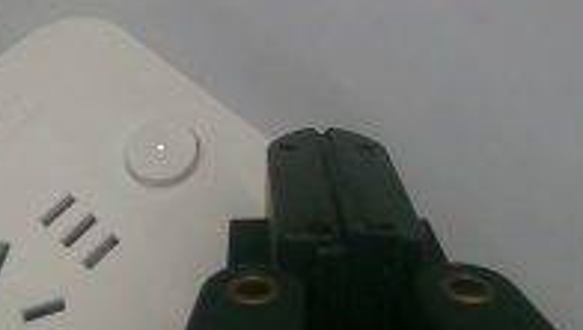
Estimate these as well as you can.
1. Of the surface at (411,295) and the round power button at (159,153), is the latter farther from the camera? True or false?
True.
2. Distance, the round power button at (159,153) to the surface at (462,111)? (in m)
About 0.085 meters.
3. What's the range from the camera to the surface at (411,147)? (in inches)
About 6.6 inches.
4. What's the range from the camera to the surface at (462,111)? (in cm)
About 17.3 centimeters.
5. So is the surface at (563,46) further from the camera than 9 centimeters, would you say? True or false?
True.
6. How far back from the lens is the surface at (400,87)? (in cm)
About 17.6 centimeters.
